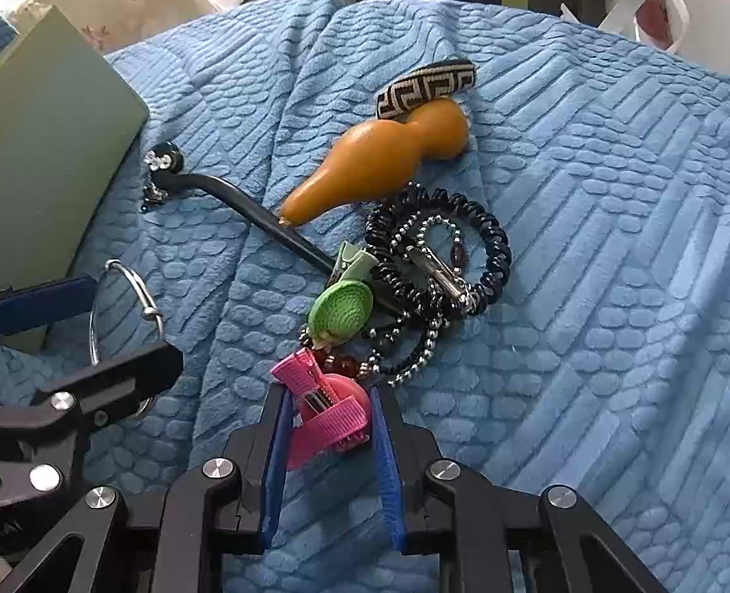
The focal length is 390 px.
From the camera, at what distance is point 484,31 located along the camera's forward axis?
0.611 feet

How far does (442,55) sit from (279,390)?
7.33 inches

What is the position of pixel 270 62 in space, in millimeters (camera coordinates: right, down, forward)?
(-54, -142, 199)

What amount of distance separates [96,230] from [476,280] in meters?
0.204

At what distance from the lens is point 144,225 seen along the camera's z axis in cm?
17.6

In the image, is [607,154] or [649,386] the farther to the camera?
[607,154]

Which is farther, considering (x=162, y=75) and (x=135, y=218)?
(x=162, y=75)

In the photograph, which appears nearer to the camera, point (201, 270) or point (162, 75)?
point (201, 270)

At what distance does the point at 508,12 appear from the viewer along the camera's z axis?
0.630ft

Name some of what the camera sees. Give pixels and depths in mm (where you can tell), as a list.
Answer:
- green clip (341, 306): 124 mm
- patterned ring (427, 87)
- pink bow hair clip (326, 410): 109 mm
- orange gourd (379, 163): 132 mm

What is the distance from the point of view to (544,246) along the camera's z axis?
0.141 meters

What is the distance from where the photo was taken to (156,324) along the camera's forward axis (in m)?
0.150

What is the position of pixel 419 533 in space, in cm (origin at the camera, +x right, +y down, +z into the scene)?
(1.2, 4.6, 6.5)

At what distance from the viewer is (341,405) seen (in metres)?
0.109

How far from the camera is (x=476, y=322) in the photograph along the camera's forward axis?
0.438 feet

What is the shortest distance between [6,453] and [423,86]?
17.9 cm

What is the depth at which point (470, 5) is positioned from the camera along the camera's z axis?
0.198 meters

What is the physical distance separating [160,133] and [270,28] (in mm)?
110
